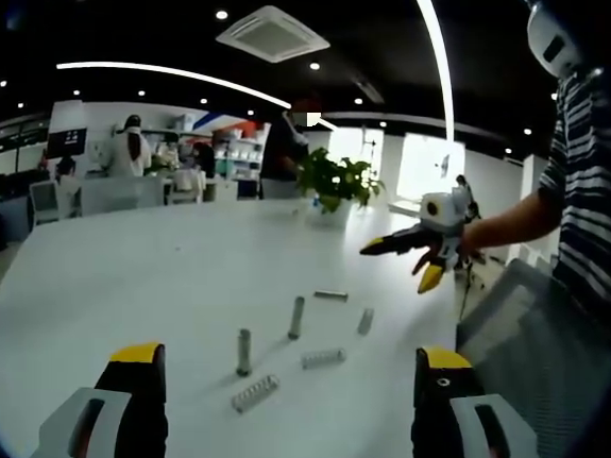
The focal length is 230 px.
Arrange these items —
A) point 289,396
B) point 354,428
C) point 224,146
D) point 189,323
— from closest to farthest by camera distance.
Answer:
point 354,428
point 289,396
point 189,323
point 224,146

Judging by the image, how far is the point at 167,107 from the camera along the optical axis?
12.971 feet

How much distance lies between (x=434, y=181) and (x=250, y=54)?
14.255 ft

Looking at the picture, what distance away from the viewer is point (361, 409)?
16.4 centimetres

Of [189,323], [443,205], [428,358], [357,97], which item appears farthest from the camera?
[357,97]

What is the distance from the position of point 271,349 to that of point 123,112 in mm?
5659

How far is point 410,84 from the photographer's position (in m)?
3.18

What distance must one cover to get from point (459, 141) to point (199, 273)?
5.45 meters

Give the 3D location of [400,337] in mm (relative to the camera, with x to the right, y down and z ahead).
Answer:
(142, 157, 284)

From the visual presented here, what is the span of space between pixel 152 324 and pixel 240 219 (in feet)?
2.20

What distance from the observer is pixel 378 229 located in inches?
41.74

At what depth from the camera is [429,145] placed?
4286 mm

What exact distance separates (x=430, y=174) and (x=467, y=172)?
0.88 meters

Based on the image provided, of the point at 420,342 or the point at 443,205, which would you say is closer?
the point at 420,342

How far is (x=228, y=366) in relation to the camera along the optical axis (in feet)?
0.66

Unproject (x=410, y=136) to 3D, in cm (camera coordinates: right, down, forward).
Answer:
(245.4, -218.0, 453.9)

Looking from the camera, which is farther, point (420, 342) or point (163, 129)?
point (163, 129)

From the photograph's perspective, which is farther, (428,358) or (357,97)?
(357,97)

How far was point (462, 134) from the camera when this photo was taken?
3816 millimetres

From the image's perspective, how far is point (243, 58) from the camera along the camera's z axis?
2.97 m

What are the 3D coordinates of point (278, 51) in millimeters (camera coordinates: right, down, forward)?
(-307, -2309, 2234)

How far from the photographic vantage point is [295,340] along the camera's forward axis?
26.1cm

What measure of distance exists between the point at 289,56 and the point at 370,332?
3.23m
